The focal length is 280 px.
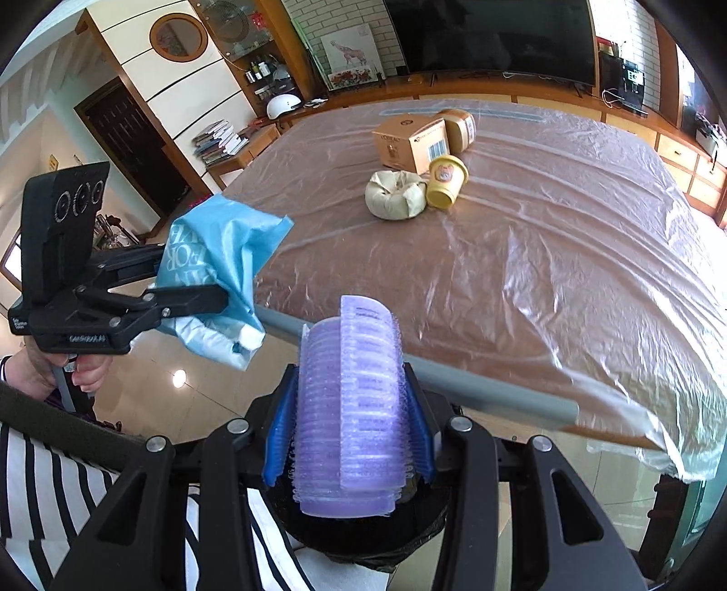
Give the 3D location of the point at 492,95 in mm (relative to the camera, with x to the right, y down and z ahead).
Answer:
(780, -1165, 1055)

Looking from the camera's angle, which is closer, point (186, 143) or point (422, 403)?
point (422, 403)

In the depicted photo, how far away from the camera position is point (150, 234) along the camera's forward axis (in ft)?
8.61

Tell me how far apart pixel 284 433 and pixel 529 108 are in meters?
0.51

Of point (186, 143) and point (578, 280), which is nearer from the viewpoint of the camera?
point (578, 280)

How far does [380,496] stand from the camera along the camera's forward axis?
0.07 m

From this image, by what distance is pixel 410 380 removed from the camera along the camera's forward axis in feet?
0.31

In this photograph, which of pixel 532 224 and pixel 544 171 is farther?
pixel 544 171

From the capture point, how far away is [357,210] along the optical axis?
25.3cm

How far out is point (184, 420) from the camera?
115.2 cm

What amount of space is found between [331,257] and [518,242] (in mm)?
150

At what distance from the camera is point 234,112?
1692mm

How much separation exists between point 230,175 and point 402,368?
202.5 centimetres

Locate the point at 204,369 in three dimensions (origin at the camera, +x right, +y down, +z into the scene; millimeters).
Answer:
(-757, 322, 1272)

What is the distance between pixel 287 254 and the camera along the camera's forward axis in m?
0.25

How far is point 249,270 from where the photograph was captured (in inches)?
5.68

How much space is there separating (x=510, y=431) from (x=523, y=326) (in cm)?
36.1

